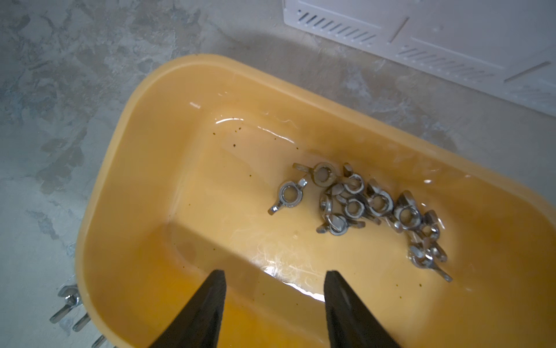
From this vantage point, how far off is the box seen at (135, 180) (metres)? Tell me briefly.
Somewhere near 0.133 m.
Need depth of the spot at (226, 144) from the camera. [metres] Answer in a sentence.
I'd say 0.170 m.
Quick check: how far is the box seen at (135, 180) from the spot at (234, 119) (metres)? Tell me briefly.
approx 0.085 m
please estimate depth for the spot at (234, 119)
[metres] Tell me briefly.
0.169 m or so.
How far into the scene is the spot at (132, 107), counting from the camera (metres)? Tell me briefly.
Maybe 0.111 m.
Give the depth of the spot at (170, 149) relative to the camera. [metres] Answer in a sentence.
The depth is 0.153 m.
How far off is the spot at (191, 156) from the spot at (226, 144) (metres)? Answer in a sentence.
The distance is about 0.033 m.
